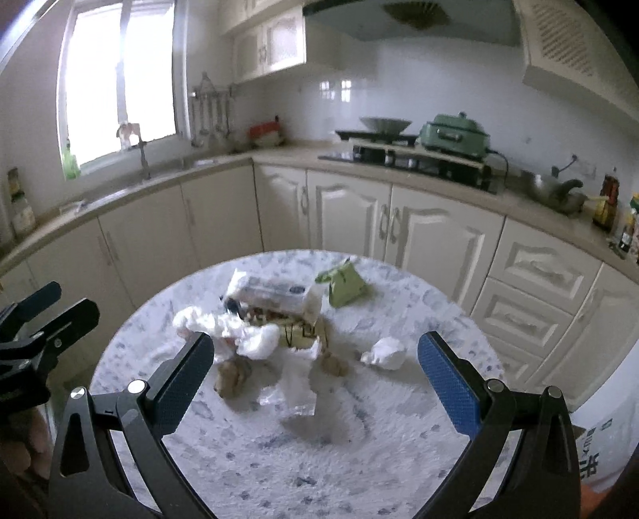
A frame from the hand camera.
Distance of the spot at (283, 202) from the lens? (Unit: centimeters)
Approximately 116.5 centimeters.
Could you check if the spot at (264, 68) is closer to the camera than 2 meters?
Yes.
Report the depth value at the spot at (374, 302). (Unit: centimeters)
Approximately 34.9 centimeters.
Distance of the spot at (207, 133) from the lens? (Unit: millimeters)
Approximately 1380 millimeters.
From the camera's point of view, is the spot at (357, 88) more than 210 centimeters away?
No.
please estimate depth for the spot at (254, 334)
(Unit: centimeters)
Approximately 23.7 centimeters.
